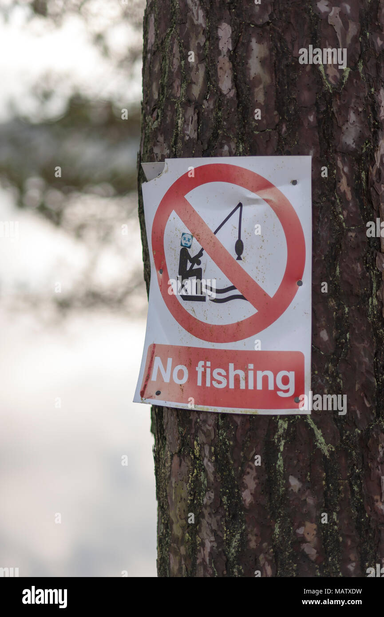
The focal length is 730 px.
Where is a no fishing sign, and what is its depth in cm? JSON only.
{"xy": [228, 284], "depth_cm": 85.8}
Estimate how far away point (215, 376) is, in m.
0.86
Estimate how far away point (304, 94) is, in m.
0.83
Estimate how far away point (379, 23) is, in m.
0.85
